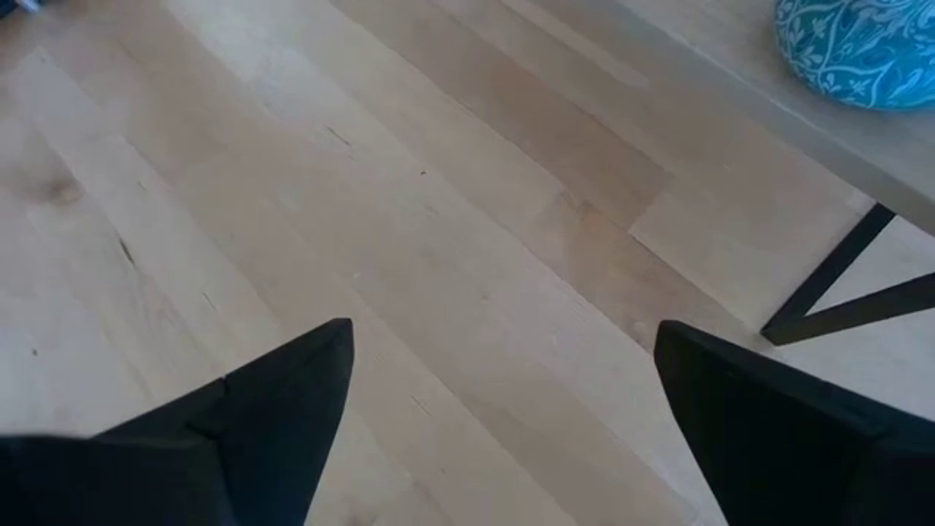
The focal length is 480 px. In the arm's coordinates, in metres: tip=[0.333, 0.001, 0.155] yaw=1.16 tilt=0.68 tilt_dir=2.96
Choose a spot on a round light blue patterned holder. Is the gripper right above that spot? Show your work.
Round light blue patterned holder: at (855, 43)
Where the gripper would land: (539, 381)
Error right in the picture: about 0.087 m
Error up in the picture: about 0.072 m
Picture right, in the arm's axes = (cos(yaw), sin(yaw)) = (cos(1.16), sin(1.16)) = (0.399, 0.917)
Picture up, in the arm's axes = (-sin(yaw), cos(yaw)) = (-0.917, 0.399)
Move = error right * picture right + error up * picture up = 0.087 * (0.399, 0.917) + 0.072 * (-0.917, 0.399) = (-0.031, 0.109) m
Goal = tip + move = (0.333, 0.001) + (-0.031, 0.109) = (0.302, 0.110) m
Distance to move = sqrt((-0.031)^2 + 0.109^2) = 0.113 m
Lined up (within 0.02 m)? 0.113 >= 0.02, so no
